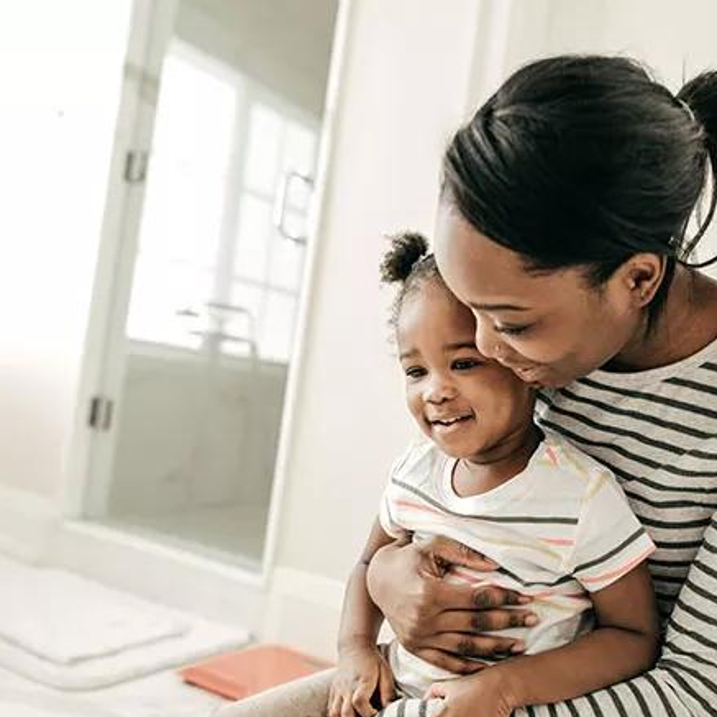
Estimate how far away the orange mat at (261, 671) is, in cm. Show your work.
Opposite edges: (179, 674), (325, 664)
Actual size: about 32.3 cm
Apparent size = sqrt((325 - 179)^2 + (674 - 664)^2) = 146 px
Focal length: about 920 px
Distance from the camera = focal length * actual size / apparent size = 920 * 32.3 / 146 = 203.5 cm
